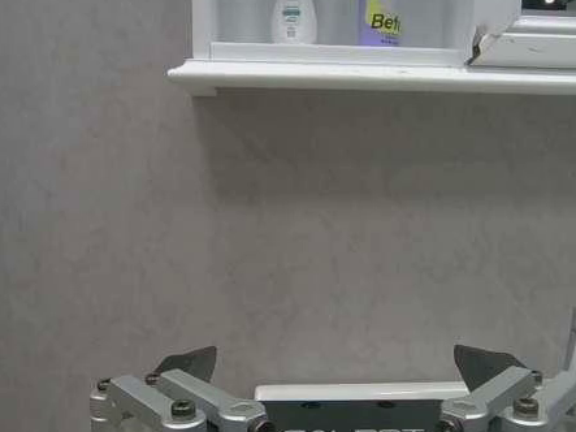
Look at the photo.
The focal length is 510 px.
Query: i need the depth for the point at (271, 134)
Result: 619 millimeters.
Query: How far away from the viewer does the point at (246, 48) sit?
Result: 515 millimeters.
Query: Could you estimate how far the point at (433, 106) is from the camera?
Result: 619 millimeters.
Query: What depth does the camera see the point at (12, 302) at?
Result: 636 millimeters.
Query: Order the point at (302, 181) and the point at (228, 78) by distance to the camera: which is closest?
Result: The point at (228, 78).
